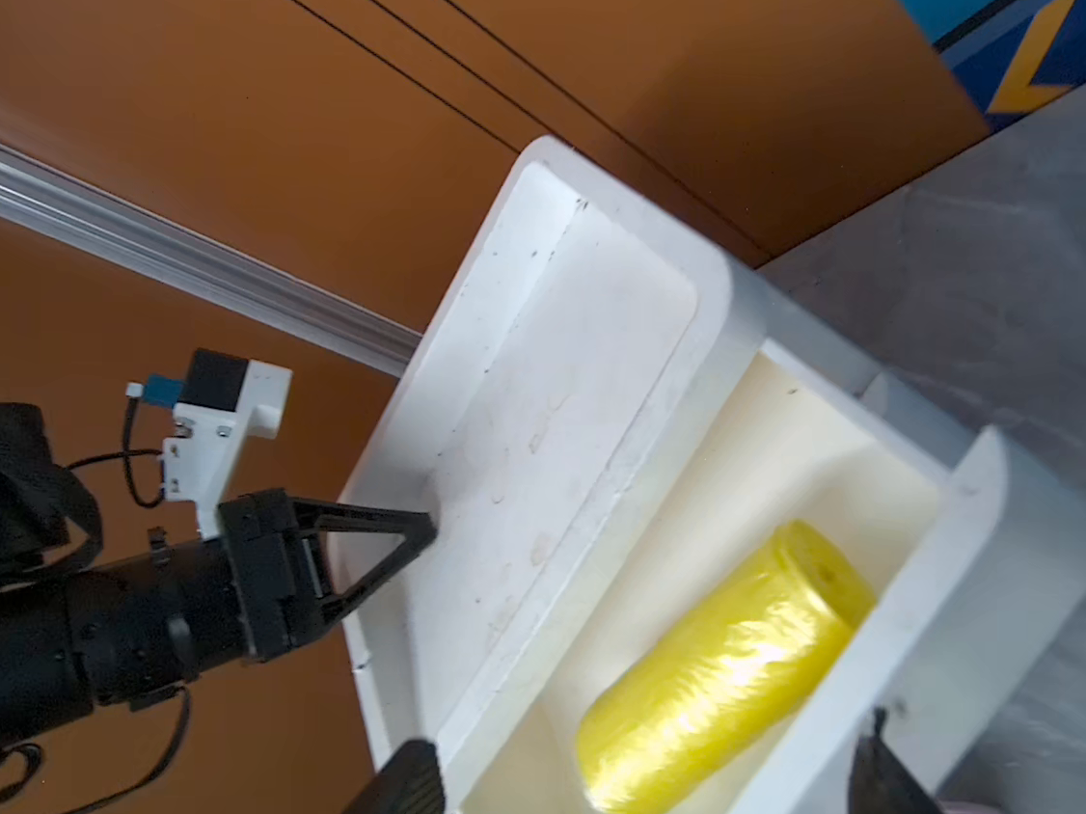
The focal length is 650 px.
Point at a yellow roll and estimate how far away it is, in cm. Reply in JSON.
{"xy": [745, 656], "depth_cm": 23.2}
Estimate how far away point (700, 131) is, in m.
0.52
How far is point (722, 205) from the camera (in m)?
0.58
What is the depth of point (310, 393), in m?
0.73
